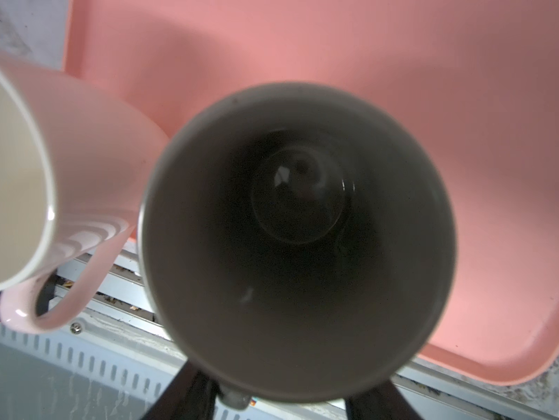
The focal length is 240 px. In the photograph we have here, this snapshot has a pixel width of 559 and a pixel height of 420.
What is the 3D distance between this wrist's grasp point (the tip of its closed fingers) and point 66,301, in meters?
0.118

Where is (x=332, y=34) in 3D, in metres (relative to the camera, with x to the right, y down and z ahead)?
(0.034, -0.104, 0.148)

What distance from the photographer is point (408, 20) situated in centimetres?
14.2

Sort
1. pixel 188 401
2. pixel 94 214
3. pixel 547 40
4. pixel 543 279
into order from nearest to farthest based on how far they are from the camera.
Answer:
pixel 188 401 → pixel 94 214 → pixel 547 40 → pixel 543 279

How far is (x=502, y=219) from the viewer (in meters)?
0.158

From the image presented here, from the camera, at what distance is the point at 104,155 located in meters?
0.098

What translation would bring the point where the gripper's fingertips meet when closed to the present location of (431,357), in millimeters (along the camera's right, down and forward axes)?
(115, 54, 82)

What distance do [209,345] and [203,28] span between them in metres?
0.174

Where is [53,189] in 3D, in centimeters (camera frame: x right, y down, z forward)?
(-7.2, -0.6, 7.6)

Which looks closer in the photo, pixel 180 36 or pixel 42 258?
pixel 42 258

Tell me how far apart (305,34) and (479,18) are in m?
0.102

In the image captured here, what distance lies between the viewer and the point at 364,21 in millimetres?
145

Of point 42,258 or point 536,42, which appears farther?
point 536,42

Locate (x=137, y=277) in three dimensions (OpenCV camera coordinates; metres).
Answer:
(-0.125, 0.055, 0.208)

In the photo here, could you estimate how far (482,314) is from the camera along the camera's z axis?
172mm

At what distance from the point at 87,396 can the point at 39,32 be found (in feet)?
0.964

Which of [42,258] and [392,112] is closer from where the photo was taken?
[42,258]

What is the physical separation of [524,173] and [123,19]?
0.282 metres

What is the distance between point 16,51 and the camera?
0.175 meters

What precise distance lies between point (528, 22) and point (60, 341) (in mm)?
419

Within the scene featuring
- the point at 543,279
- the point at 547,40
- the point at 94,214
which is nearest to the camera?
the point at 94,214

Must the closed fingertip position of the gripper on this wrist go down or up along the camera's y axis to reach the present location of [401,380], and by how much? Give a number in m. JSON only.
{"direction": "down", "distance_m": 0.083}

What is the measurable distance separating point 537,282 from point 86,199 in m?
0.269

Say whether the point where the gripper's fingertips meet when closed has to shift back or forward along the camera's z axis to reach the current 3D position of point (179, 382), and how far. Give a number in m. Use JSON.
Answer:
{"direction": "back", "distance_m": 0.027}

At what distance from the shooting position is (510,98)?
144mm

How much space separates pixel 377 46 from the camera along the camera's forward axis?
0.146 metres

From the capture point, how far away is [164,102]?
0.167 meters
